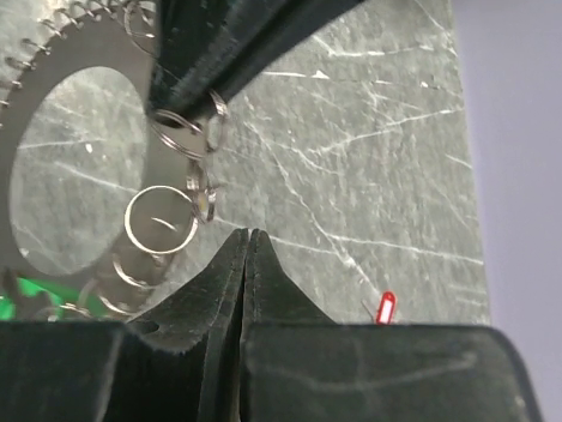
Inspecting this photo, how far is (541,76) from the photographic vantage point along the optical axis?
2.143ft

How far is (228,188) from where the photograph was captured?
49.9cm

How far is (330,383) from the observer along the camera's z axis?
0.106 ft

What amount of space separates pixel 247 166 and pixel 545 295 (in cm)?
47.3

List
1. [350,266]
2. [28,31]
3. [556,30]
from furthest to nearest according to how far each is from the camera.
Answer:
[556,30]
[350,266]
[28,31]

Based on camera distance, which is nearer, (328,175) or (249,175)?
(249,175)

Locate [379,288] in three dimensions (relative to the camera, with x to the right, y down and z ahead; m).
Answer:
(0.125, 0.098, 0.614)

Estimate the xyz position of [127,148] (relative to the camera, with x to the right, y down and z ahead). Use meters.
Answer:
(-0.146, -0.060, 0.440)

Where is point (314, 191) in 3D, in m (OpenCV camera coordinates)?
(0.040, -0.024, 0.564)

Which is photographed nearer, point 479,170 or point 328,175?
point 328,175

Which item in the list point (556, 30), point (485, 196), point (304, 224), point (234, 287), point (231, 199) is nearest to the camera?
point (234, 287)

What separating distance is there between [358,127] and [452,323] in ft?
1.033

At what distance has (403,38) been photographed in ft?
2.196

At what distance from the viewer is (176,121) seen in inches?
6.18

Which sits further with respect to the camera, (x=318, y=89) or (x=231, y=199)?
(x=318, y=89)

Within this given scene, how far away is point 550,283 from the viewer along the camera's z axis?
0.671 meters

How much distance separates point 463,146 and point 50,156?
0.584 metres

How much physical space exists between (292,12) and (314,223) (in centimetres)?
43.3

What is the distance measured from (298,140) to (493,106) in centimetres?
35.0

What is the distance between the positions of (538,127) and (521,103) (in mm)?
43

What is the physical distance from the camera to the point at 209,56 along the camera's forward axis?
5.49 inches

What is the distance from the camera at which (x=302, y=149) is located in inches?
21.95

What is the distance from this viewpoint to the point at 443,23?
2.375ft
